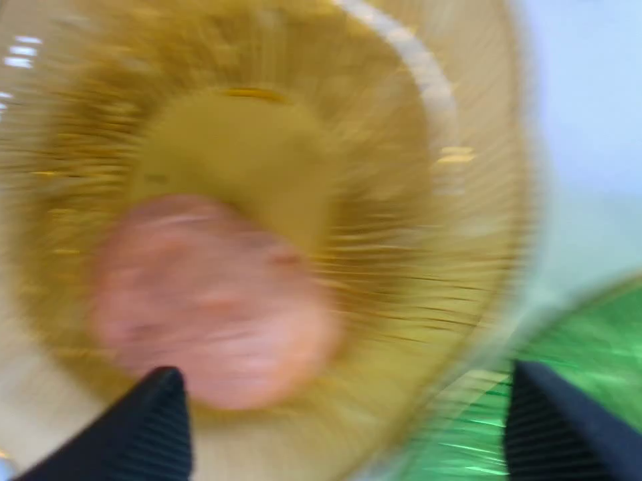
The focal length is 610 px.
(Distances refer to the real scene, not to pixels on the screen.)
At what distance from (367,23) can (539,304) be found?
124mm

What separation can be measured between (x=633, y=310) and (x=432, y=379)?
7.6 centimetres

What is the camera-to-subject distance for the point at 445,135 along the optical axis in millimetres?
227

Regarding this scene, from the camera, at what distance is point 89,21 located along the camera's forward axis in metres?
0.249

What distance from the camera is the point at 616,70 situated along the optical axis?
0.222m

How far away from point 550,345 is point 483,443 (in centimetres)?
4.4

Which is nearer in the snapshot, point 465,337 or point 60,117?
point 465,337

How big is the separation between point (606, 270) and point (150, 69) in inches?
7.77

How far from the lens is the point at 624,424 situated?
3.48 inches

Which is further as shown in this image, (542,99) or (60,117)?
(60,117)

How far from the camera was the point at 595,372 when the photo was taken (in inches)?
8.49

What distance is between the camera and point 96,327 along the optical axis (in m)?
0.254

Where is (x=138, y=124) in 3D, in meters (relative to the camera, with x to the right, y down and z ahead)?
(-0.078, -0.049, 0.261)

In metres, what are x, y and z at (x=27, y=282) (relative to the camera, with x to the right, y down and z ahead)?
(-0.122, 0.018, 0.254)

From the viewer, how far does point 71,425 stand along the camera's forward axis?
0.248m

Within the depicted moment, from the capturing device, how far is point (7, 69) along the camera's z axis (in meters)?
0.269

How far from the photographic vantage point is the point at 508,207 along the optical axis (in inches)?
8.88

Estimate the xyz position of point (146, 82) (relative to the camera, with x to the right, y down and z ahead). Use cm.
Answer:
(-7.4, -6.7, 25.8)

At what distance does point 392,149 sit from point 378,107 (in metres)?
0.017

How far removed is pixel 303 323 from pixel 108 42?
14.5 centimetres
